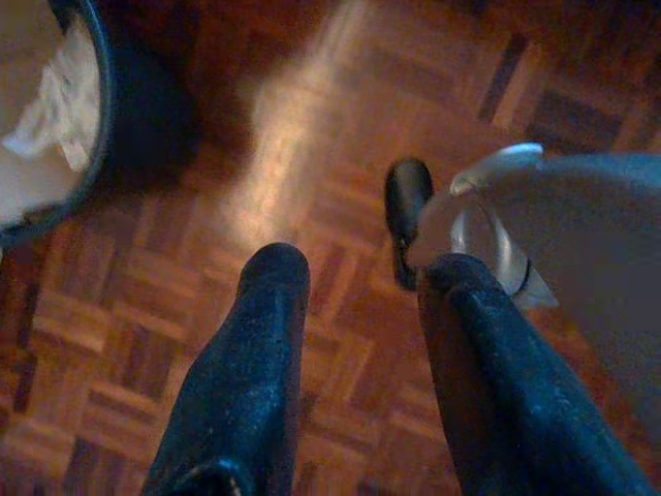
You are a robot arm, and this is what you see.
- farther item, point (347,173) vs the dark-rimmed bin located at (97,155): point (347,173)
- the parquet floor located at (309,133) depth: 628 mm
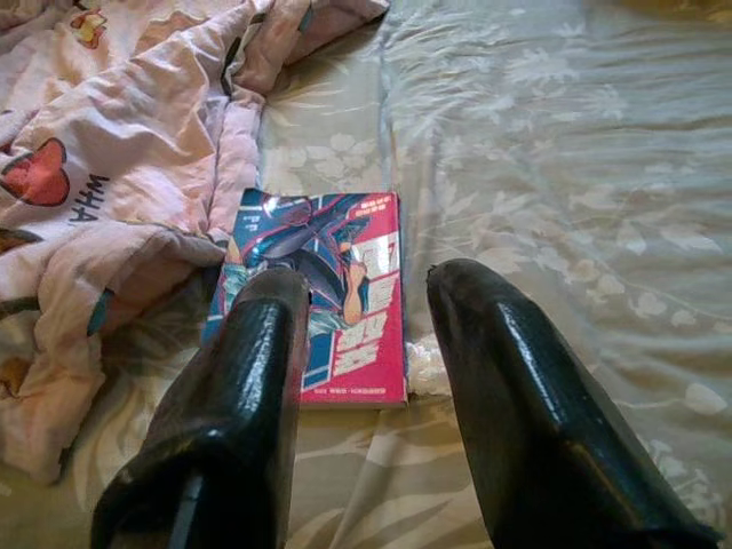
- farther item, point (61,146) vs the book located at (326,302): point (61,146)
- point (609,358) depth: 318 mm
